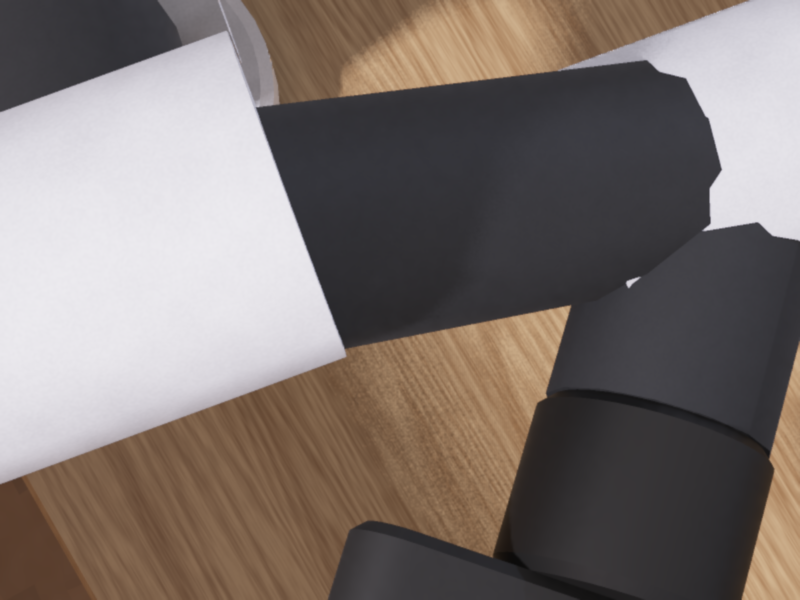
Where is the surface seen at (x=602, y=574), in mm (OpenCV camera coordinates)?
(44, 60, 404)

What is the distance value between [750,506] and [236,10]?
0.257 metres

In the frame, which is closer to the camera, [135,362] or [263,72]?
[135,362]

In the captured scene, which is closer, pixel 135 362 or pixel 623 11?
pixel 135 362

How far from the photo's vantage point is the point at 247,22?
1.937 ft

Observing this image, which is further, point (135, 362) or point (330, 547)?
point (330, 547)

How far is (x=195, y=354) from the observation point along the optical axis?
0.358 metres

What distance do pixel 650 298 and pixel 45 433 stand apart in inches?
5.64

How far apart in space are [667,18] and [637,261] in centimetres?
22.4

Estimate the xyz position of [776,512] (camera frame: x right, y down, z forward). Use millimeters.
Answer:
(124, 70, 610)

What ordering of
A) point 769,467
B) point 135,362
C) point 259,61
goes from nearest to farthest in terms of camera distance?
point 135,362 < point 769,467 < point 259,61

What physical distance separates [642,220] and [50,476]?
0.271 m

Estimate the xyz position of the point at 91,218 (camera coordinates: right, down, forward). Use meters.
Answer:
(-0.058, -0.015, 0.347)

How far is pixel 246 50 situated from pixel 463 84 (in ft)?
0.621

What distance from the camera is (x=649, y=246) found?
41.9 cm

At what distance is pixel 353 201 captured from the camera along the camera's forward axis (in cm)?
37.9

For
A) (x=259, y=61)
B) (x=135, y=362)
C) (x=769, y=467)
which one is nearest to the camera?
(x=135, y=362)

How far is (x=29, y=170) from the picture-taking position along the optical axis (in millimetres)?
352

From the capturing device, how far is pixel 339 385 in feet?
2.014

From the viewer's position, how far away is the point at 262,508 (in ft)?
2.002

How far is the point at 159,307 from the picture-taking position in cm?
35.0

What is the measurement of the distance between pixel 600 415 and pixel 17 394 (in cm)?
13.4

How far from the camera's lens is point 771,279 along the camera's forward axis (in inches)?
16.77
